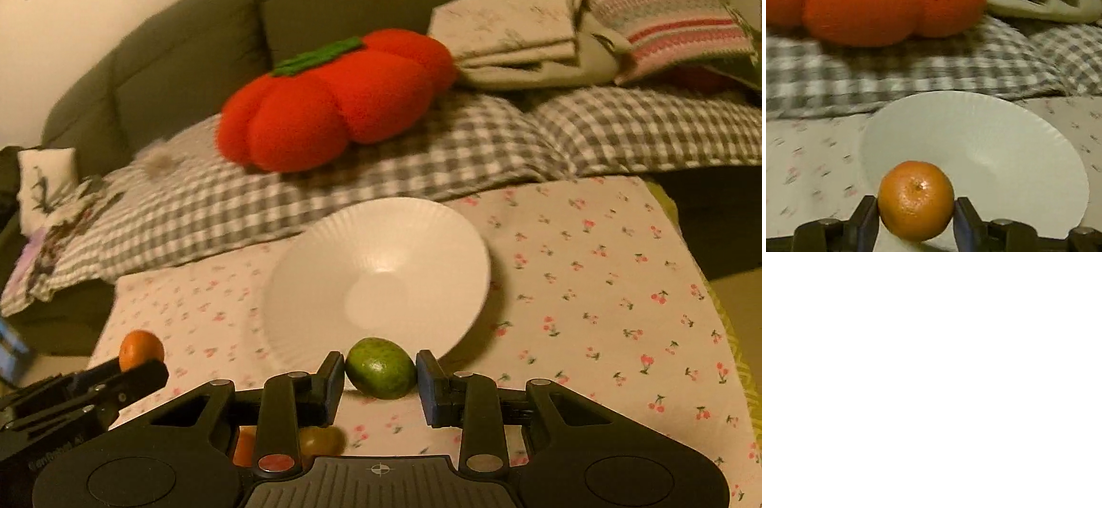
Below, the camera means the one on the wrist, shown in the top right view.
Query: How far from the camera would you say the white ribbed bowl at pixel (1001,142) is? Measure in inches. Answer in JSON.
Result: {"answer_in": 15.3}
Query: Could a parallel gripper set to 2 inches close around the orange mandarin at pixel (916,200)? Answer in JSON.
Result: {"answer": true}
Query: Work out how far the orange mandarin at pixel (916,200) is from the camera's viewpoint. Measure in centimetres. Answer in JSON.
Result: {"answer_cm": 14.6}
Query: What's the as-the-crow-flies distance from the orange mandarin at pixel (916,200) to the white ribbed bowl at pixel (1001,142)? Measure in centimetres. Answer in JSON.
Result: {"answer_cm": 25.8}
